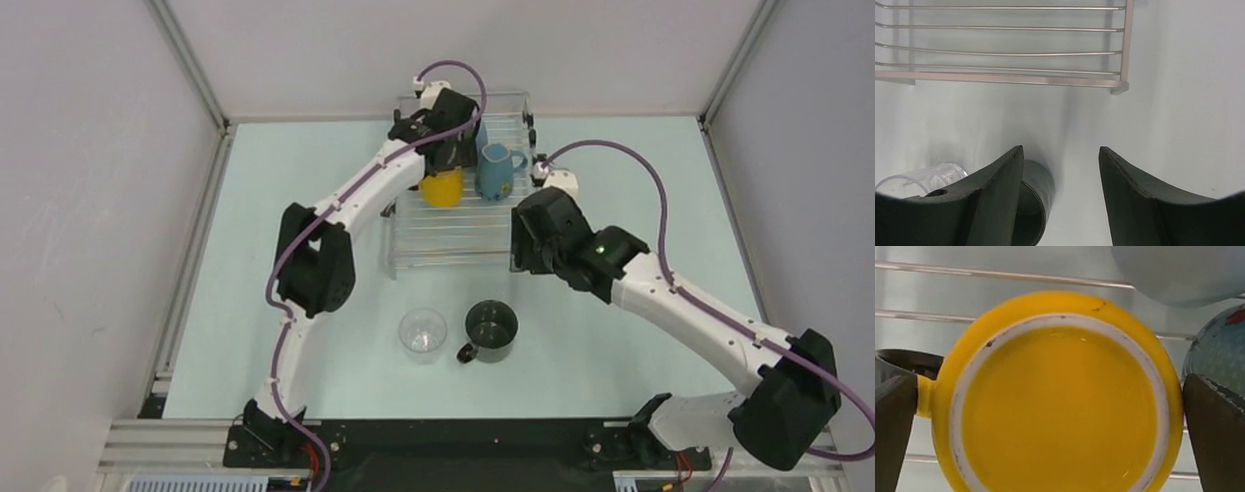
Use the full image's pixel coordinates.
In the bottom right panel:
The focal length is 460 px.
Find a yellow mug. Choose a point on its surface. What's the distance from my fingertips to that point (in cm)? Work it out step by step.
Where the fingertips would meet: at (1048, 386), depth ≈ 14.9 cm
Yellow mug: at (1056, 412), depth ≈ 14.4 cm
Ahead = object depth - fingertip depth = 14.4 - 14.9 = -0.5 cm
Right of the fingertips ≈ 0.3 cm
Down from the fingertips ≈ 0.8 cm
Distance = √(ahead² + right² + down²) = √((-0.5)² + 0.3² + 0.8²) = 1.0 cm
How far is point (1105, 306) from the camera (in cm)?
14.3
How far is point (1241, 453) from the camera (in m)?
0.100
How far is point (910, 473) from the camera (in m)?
0.275
